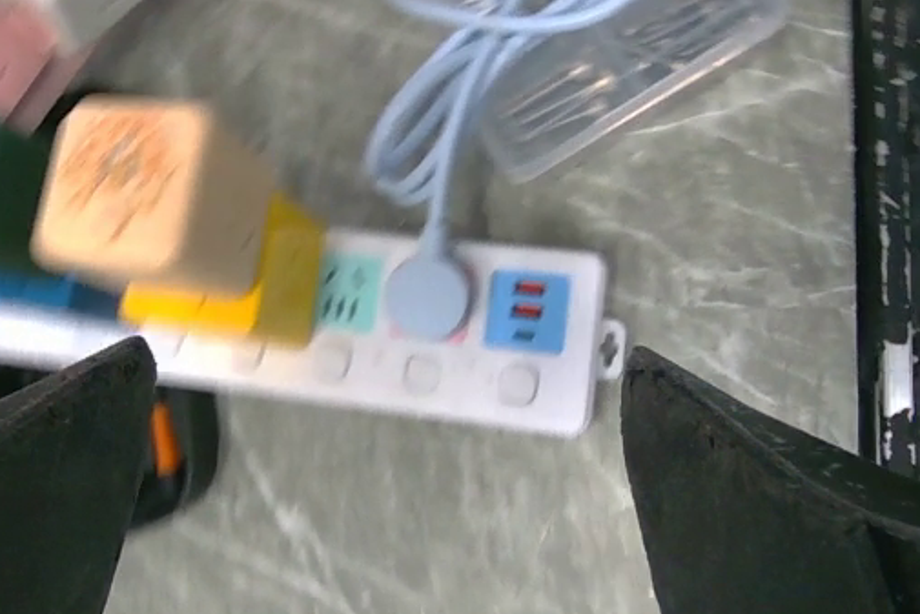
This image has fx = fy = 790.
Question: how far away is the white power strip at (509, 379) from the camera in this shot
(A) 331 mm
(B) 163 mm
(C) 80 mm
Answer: (A)

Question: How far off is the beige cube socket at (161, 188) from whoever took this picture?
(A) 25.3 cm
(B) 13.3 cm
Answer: (A)

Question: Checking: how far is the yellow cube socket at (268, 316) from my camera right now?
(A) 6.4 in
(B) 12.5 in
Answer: (B)

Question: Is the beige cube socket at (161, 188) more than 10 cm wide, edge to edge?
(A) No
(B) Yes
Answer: (A)

